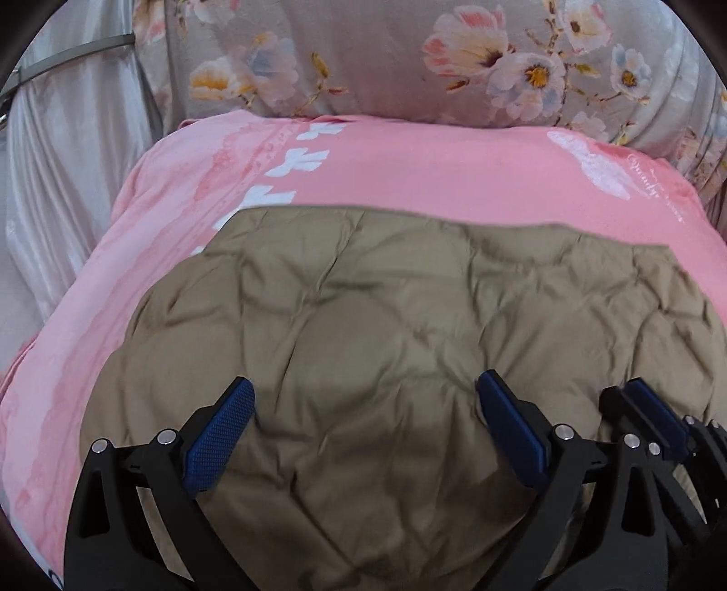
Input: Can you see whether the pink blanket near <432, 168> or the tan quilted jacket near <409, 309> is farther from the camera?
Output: the pink blanket
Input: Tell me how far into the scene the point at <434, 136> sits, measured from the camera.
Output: 46.1 centimetres
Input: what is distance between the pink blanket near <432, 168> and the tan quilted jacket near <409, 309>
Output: 32.8 centimetres
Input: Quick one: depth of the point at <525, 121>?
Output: 50.3 centimetres
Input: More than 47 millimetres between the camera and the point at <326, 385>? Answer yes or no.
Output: yes
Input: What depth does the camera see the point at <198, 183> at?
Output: 41.7 centimetres
